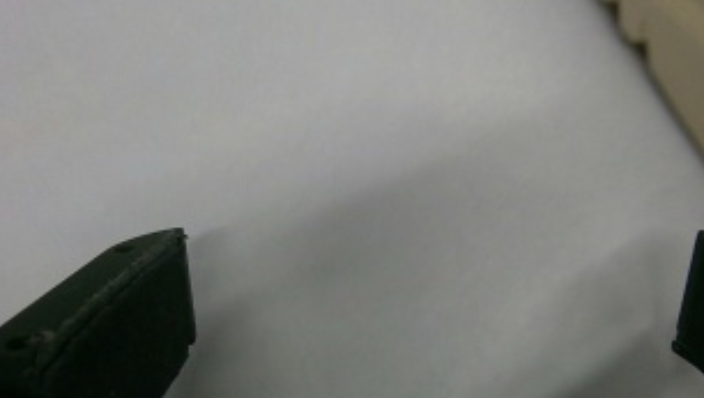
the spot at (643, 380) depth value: 0.09 m
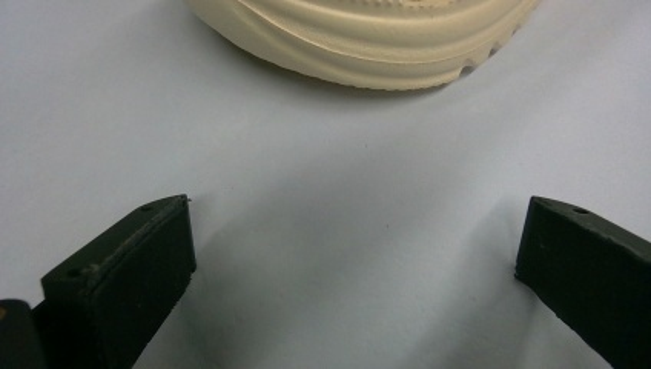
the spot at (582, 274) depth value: 0.07 m
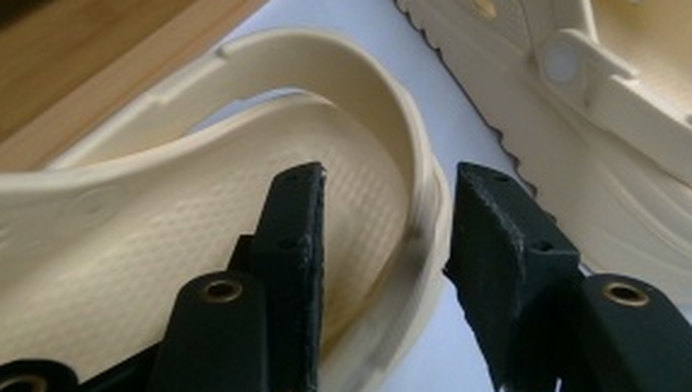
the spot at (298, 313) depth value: 0.08 m
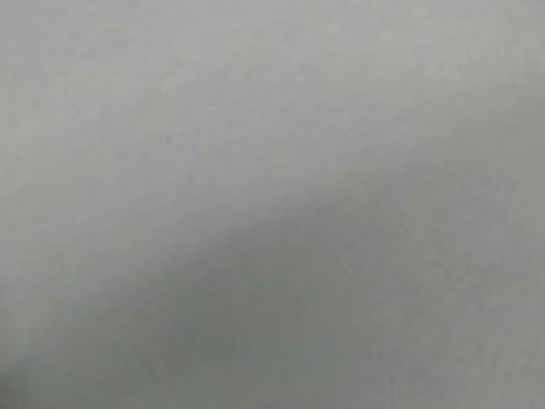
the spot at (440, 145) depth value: 0.12 m
